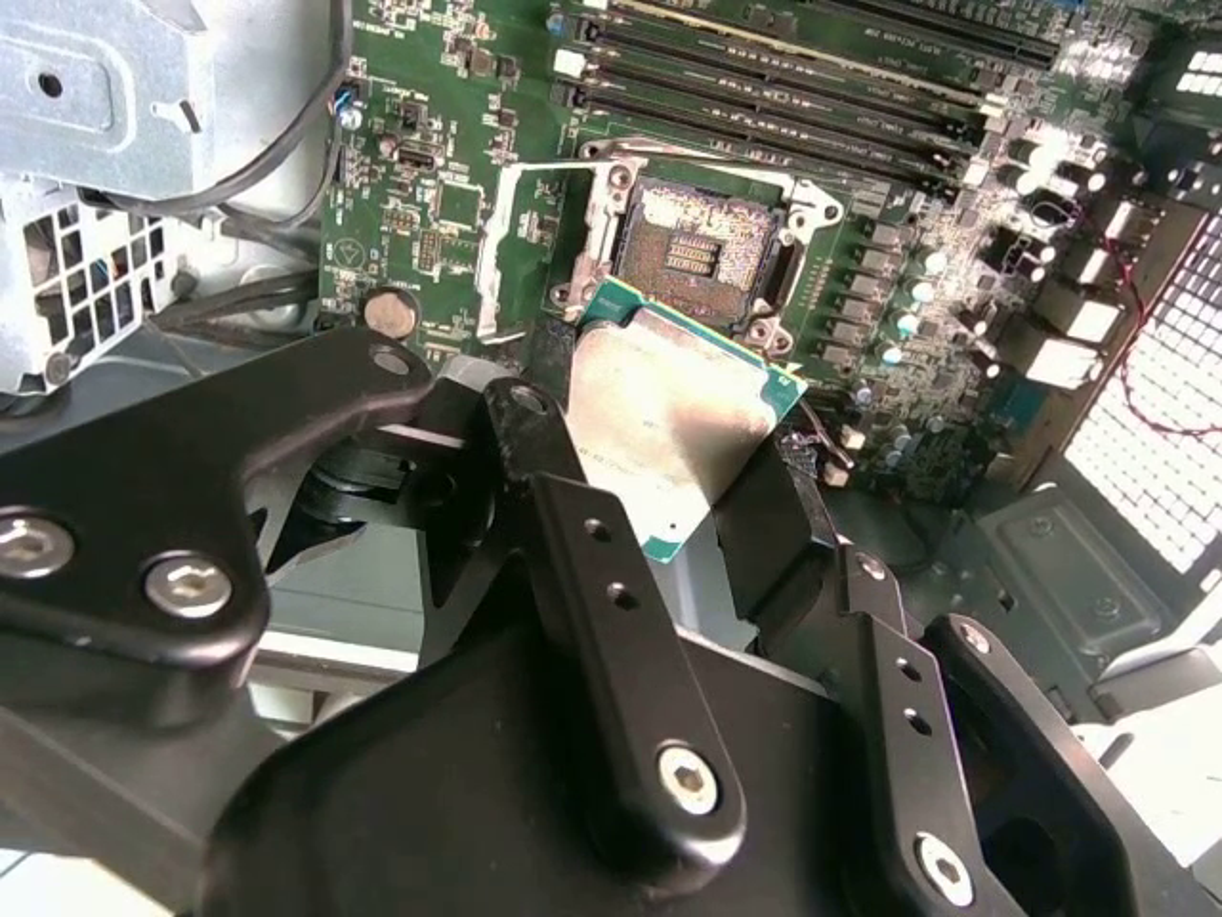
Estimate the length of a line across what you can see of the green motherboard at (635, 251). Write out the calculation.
Actual size ≈ 28.3 cm
Edges: (325, 251), (1054, 251)
Apparent size = 1054 - 325 = 729 px
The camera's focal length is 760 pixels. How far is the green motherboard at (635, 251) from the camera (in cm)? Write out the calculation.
Depth = focal length · actual size / apparent size = 760 · 28.3 / 729 = 29.5 cm
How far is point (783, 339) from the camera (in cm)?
31.7
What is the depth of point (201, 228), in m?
0.30
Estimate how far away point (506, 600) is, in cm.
9.1
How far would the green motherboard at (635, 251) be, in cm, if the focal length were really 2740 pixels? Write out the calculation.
Depth = focal length · actual size / apparent size = 2740 · 28.3 / 729 = 106.4 cm
